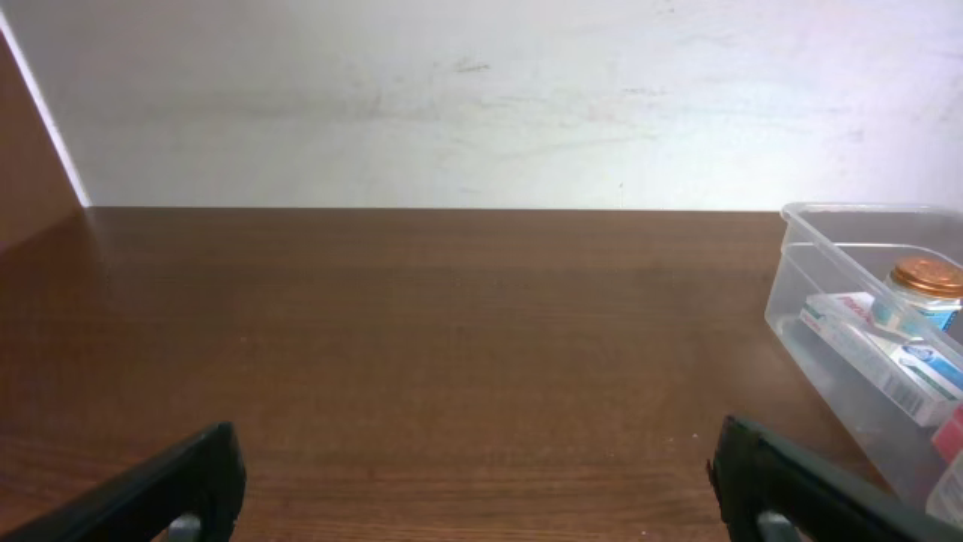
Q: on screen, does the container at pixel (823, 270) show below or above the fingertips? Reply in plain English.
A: In the picture, the container at pixel (823, 270) is above the fingertips.
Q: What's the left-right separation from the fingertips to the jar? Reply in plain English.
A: The left/right displacement of the jar relative to the tool tip is 299 millimeters to the right.
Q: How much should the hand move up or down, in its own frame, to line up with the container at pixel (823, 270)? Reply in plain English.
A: The up/down move of the end effector in its own frame that lines it up with the container at pixel (823, 270) is 73 millimeters down.
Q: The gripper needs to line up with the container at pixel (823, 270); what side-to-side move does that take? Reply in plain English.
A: The left/right gap between the gripper fingers and the container at pixel (823, 270) measures 234 millimeters to the right.
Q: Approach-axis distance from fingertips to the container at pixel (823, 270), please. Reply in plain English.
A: The axial distance from the jaws to the container at pixel (823, 270) is 229 millimeters.
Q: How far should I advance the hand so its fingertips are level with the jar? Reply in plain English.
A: For the fingertips to be even with the jar, the arm must advance 222 millimeters.
